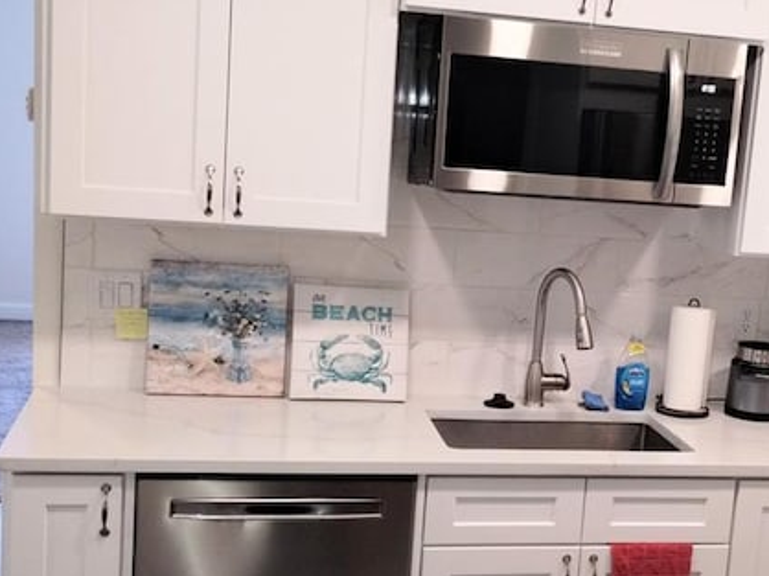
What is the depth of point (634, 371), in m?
3.395
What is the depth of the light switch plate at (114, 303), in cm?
315.2
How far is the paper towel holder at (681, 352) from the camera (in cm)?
336.1
